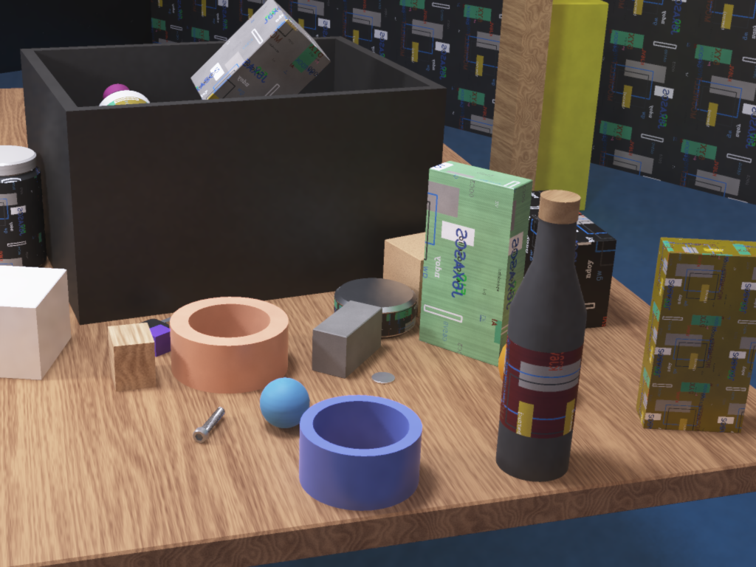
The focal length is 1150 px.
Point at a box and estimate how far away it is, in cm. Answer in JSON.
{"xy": [699, 337], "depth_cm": 97.2}
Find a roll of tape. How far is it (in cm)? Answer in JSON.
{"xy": [359, 468], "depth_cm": 85.7}
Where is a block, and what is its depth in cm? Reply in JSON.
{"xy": [346, 339], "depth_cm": 105.5}
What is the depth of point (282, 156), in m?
1.18
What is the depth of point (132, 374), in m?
1.03
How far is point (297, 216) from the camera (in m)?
1.21
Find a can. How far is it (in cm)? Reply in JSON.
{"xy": [383, 297], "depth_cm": 116.5}
